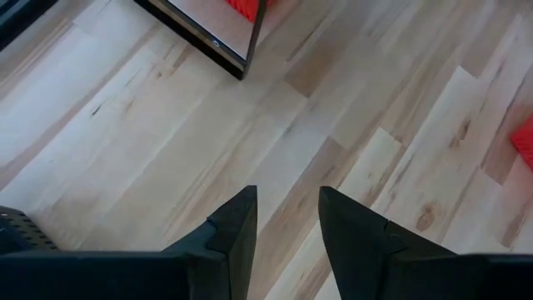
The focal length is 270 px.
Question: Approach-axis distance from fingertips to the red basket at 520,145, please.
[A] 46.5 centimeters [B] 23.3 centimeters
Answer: B

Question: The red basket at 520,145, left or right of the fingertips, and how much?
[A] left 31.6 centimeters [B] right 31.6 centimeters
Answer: B

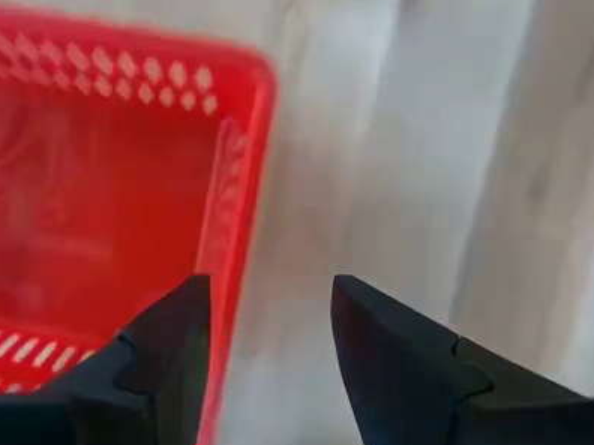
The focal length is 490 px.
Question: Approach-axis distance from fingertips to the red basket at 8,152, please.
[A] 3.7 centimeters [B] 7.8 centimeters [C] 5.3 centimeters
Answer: B

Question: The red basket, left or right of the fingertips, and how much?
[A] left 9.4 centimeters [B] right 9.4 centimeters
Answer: A

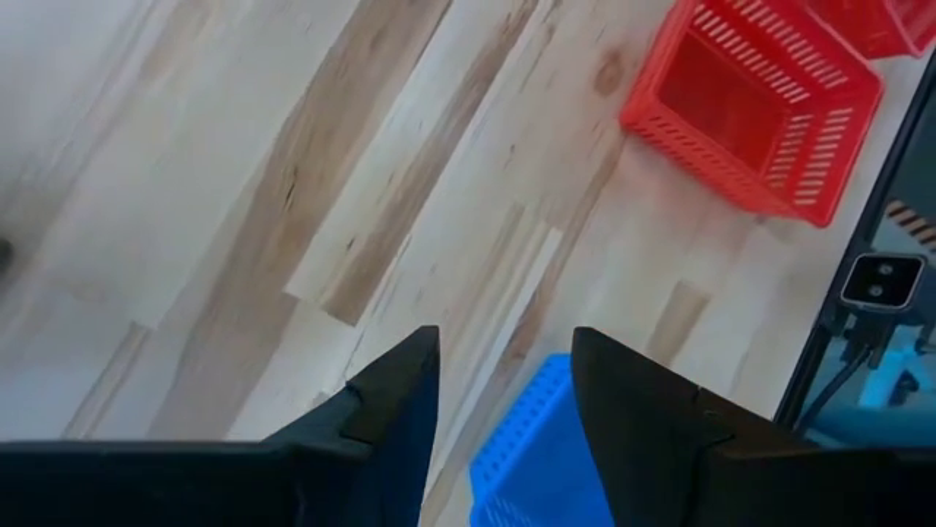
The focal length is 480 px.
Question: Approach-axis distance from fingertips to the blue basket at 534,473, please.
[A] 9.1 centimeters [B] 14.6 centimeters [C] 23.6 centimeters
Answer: B

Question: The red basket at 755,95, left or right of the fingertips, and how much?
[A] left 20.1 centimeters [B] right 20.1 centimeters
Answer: B

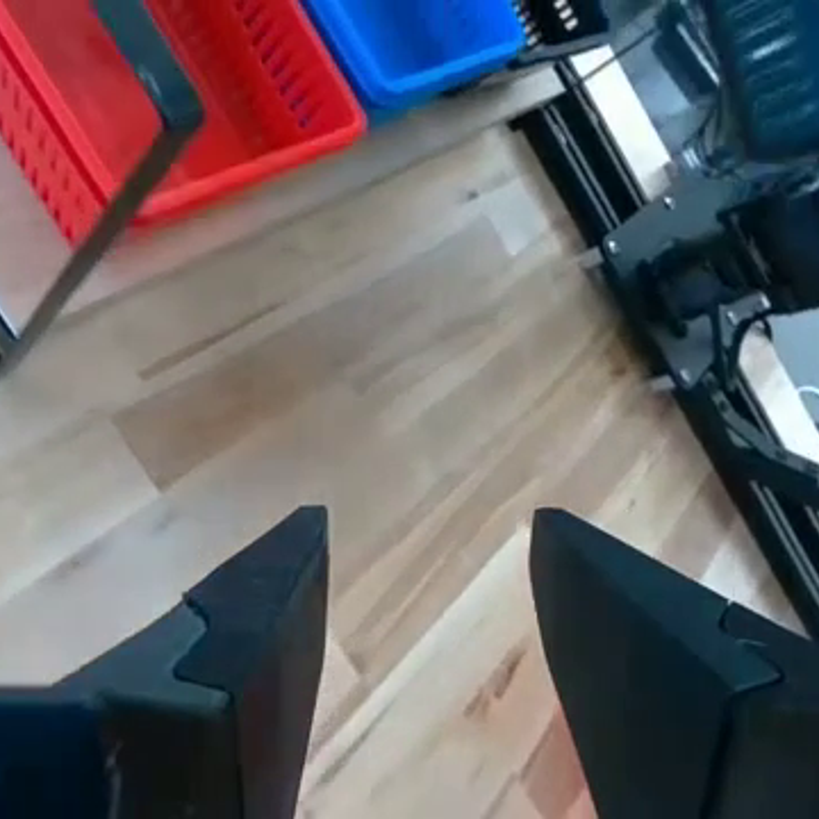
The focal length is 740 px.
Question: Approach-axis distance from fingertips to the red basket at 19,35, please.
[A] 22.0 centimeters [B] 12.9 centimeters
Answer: B

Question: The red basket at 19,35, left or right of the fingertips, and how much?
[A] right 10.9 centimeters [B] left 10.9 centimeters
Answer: B

